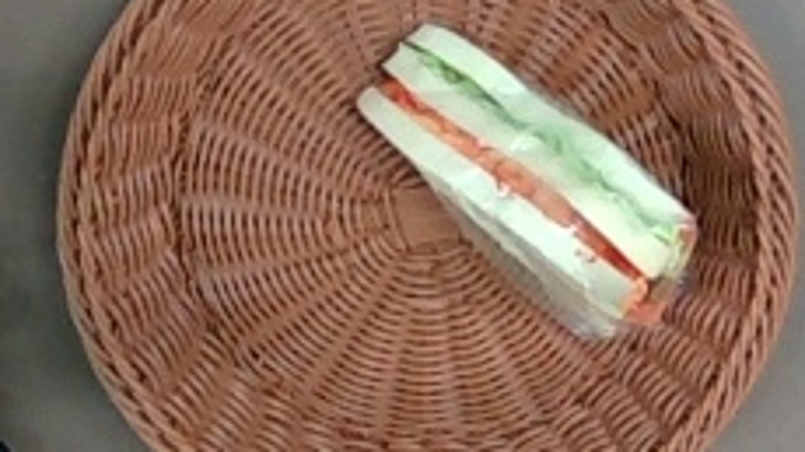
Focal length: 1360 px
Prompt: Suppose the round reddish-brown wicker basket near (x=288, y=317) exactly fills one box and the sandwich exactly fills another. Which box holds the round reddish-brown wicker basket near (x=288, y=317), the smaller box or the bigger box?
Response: The bigger box.

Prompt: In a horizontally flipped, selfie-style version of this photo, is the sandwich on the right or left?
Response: Left.

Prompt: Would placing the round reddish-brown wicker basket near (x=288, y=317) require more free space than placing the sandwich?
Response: Yes.

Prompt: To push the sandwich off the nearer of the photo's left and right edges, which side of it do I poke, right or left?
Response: Left.

